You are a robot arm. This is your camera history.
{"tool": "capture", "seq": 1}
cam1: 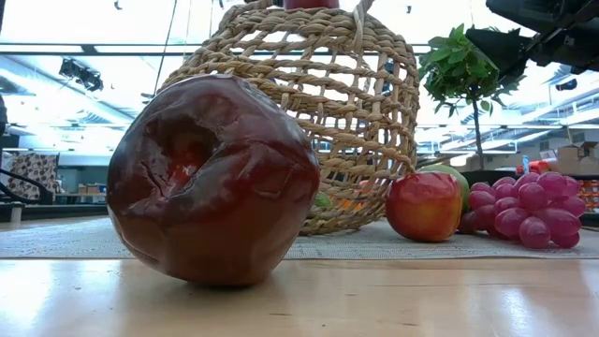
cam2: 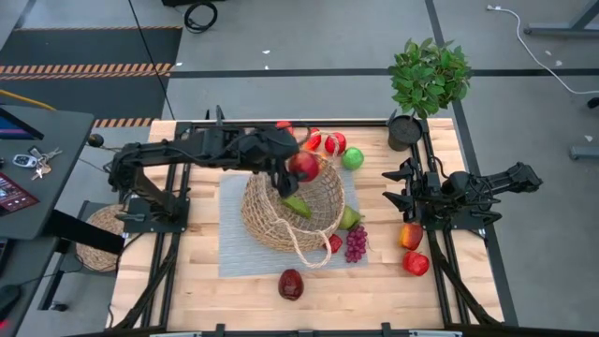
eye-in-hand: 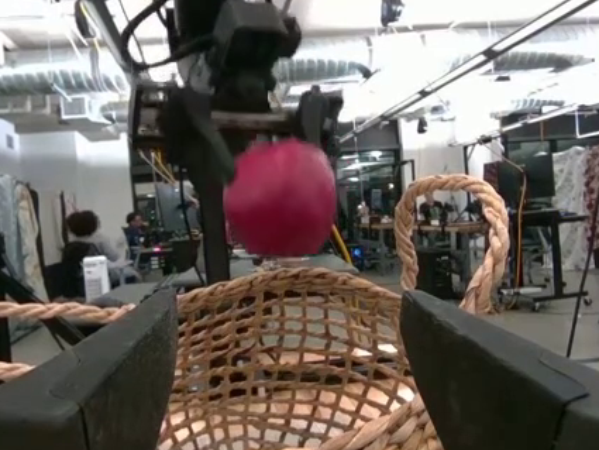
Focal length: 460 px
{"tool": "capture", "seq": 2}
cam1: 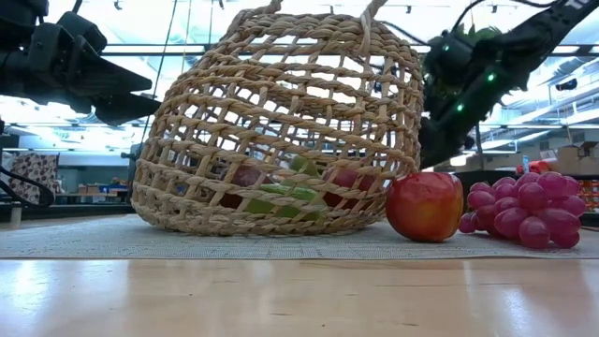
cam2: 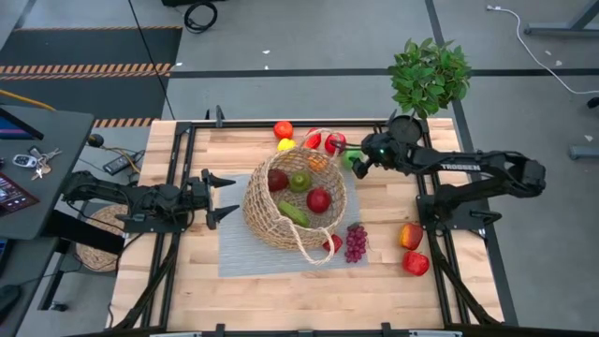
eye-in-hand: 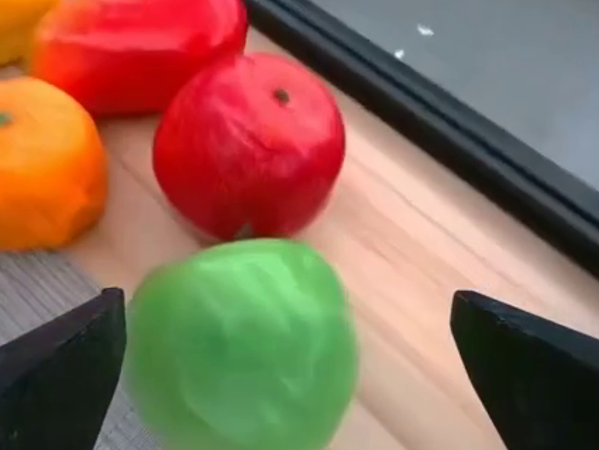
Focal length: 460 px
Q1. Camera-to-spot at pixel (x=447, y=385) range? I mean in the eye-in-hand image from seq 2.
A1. Around 0.2 metres.

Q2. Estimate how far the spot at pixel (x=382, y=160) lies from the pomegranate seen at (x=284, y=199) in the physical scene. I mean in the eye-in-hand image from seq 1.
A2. Around 5.6 metres.

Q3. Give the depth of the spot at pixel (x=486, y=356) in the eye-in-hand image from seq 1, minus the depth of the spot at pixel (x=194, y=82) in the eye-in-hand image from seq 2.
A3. -0.1 metres.

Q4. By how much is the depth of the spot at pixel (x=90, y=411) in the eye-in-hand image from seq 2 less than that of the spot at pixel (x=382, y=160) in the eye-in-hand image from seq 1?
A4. 5.6 metres.

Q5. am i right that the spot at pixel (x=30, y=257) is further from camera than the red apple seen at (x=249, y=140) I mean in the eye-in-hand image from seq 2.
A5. Yes.

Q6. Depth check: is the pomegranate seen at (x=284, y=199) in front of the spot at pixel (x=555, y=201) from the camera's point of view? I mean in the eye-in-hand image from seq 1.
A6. Yes.

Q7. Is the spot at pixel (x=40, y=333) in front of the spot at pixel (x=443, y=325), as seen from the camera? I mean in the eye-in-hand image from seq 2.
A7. Yes.

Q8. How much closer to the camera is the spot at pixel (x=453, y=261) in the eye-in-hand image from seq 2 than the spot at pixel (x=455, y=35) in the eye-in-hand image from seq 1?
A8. 4.5 metres.

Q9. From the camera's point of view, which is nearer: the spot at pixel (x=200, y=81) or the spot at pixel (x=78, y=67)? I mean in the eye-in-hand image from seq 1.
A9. The spot at pixel (x=200, y=81).

